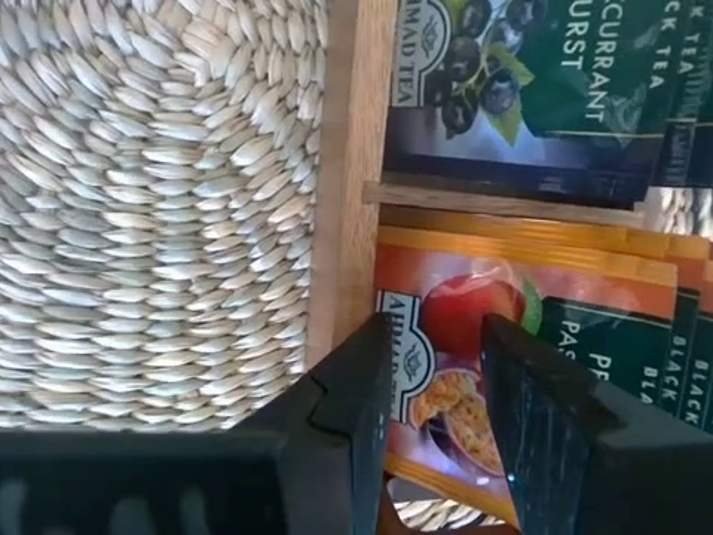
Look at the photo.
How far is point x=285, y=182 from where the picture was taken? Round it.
Close to 14 cm.

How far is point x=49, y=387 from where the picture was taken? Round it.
Close to 14 cm.

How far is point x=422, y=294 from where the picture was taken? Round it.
Close to 12 cm.

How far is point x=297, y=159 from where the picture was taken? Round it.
Close to 14 cm.

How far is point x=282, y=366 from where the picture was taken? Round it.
Close to 15 cm.

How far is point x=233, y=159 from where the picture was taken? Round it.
Close to 14 cm.

